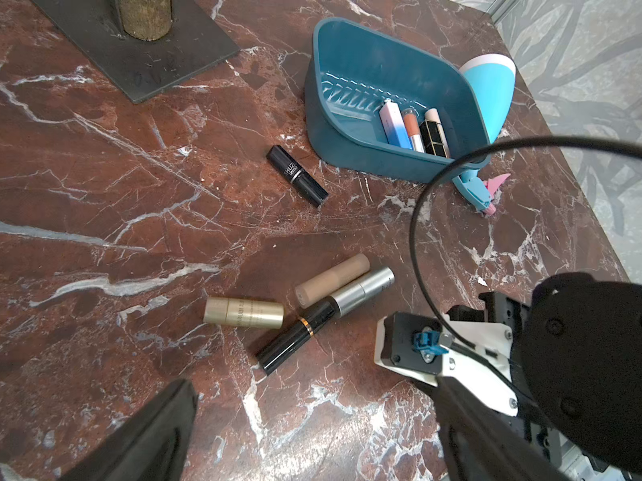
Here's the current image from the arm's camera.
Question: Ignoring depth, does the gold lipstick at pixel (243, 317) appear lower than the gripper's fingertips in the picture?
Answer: No.

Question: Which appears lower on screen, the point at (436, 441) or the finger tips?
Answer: In the image, the point at (436, 441) appears lower than the finger tips.

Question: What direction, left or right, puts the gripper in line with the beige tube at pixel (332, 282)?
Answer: Confirmed: right.

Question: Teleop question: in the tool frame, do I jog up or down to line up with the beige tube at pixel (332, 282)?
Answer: It's down.

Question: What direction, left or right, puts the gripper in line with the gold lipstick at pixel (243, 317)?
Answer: Confirmed: left.

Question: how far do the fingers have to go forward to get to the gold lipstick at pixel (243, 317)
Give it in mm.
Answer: Close to 107mm.

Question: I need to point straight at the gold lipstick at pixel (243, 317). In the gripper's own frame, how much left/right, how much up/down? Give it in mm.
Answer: It's 56mm left and 65mm down.

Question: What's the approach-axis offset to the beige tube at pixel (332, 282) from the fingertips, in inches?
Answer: I'd say 6.0in.

